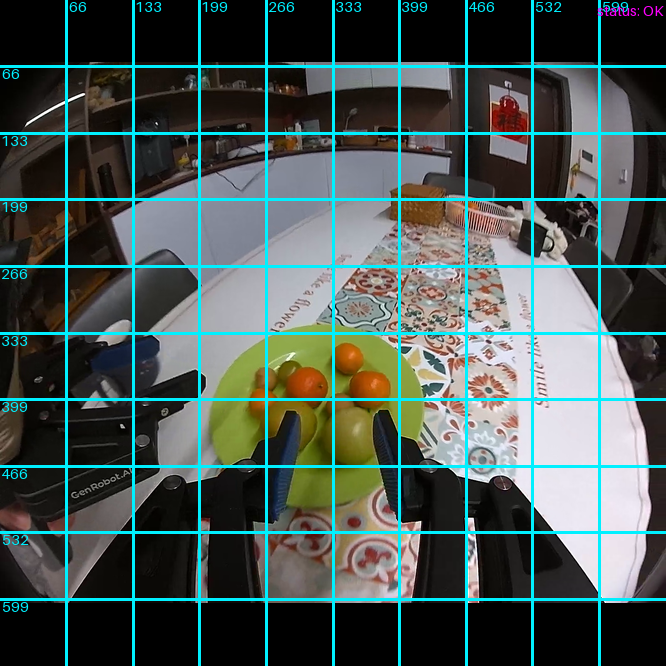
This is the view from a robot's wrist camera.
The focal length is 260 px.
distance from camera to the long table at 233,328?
Approximately 0.37 m.
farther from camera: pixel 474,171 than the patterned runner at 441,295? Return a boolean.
True
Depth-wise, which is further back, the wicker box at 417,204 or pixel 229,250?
That's pixel 229,250.
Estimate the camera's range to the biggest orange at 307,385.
Its depth is about 0.24 m.
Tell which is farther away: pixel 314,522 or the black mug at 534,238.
Looks like the black mug at 534,238.
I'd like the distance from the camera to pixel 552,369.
I'd estimate 0.27 m.
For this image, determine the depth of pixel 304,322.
It's 0.37 m away.
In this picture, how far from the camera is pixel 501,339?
The camera is 0.32 m from pixel 501,339.
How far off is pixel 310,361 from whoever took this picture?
It's about 0.31 m away.
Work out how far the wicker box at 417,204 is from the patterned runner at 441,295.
They're about 0.42 m apart.
